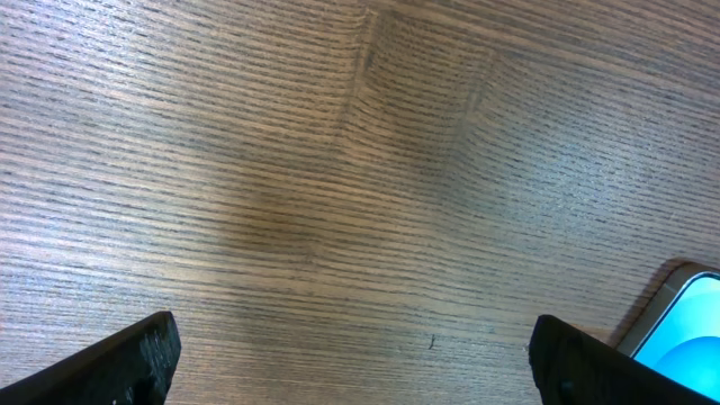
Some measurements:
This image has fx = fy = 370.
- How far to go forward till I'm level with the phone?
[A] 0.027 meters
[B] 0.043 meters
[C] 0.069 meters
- [B] 0.043 meters
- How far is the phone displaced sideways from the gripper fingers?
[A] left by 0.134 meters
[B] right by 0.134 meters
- [B] right by 0.134 meters
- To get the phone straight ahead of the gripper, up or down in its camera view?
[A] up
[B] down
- [B] down
